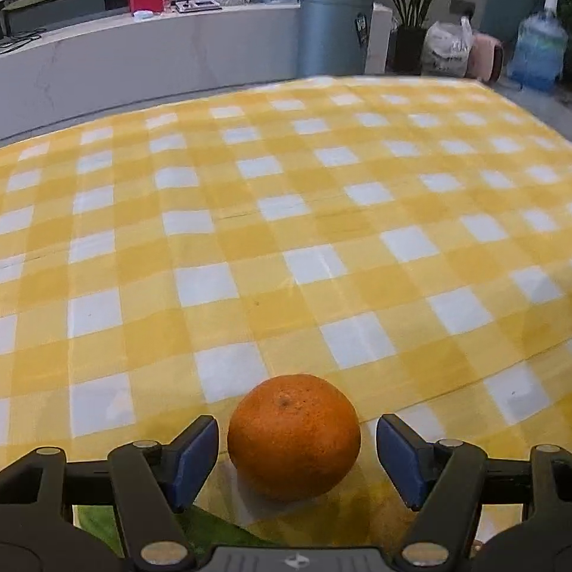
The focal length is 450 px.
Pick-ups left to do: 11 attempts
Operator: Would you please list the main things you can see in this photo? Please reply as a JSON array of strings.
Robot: ["round citrus fruit", "checked tablecloth", "black gripper", "green object", "pale counter", "large clear bottle", "plant"]
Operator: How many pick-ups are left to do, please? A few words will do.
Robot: 11 attempts
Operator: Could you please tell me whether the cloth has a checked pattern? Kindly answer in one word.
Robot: Yes
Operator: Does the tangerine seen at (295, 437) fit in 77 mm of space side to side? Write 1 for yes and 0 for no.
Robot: 1
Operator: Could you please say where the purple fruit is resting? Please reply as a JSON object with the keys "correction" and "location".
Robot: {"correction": "the fruit is orange, not purple", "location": "on the tablecloth, between the gripper's fingers"}
